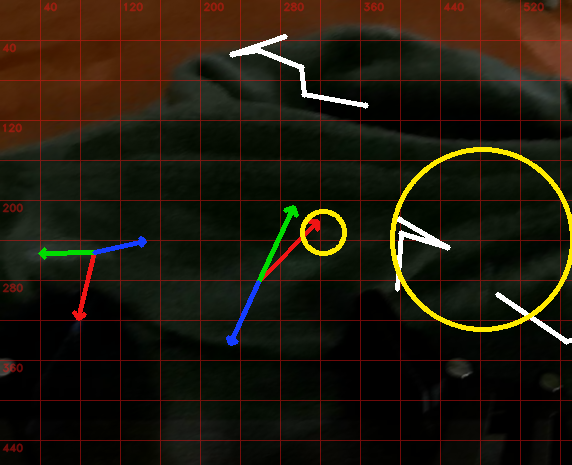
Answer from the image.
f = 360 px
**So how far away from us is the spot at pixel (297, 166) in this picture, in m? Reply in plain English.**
It's roughly 0.112 metres from the lens.

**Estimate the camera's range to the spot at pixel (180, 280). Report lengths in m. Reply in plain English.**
0.108 metres from the camera.

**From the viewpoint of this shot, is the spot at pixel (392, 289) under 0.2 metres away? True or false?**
true

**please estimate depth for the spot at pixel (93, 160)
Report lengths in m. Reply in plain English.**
About 0.110 metres.

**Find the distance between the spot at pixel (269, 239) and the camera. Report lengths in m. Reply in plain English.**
Estimated at 0.115 metres.

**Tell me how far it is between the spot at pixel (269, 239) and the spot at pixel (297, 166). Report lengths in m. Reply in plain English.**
That's roughly 0.025 metres.

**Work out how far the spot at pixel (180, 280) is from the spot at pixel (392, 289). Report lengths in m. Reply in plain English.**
Straight line: 0.067 metres.

